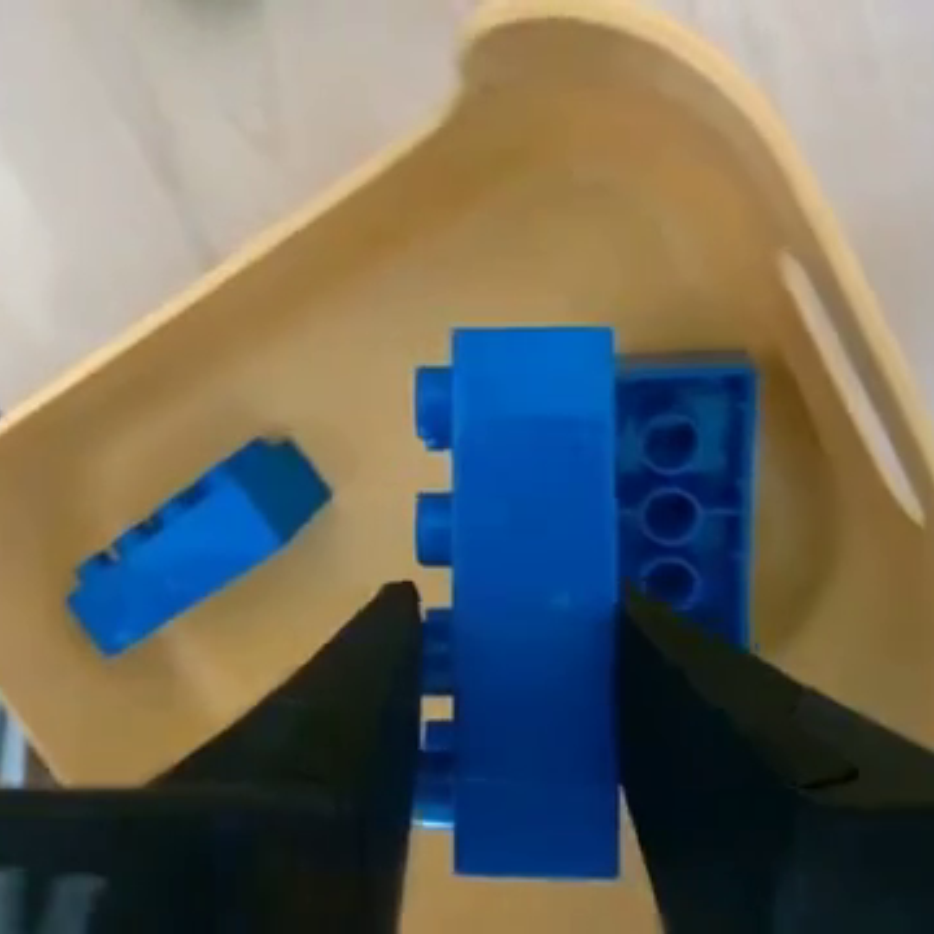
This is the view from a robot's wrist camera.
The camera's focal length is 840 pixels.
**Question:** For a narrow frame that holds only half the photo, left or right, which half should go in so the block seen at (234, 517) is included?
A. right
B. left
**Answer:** B

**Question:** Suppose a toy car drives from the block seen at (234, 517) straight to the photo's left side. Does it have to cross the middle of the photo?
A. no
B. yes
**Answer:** A

